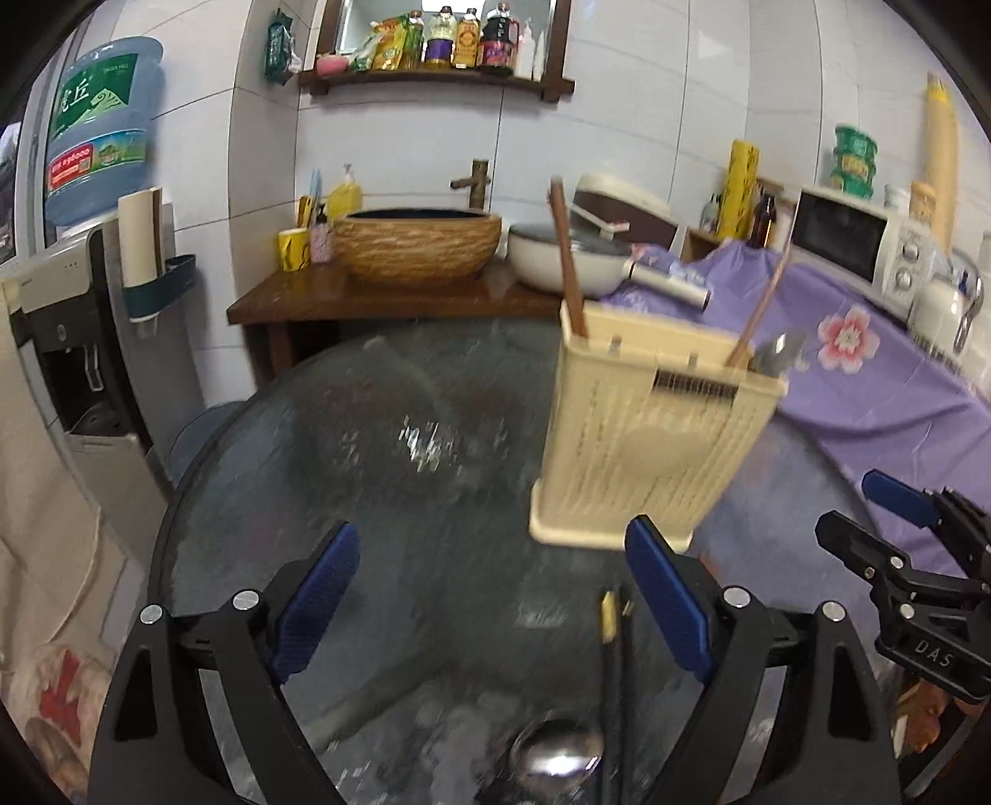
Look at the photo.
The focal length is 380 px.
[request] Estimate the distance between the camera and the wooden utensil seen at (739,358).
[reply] 8.8 in
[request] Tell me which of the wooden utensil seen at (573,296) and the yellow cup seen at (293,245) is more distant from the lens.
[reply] The yellow cup
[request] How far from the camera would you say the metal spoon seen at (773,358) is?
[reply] 7.8 in
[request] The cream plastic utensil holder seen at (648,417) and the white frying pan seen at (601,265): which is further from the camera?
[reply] The white frying pan
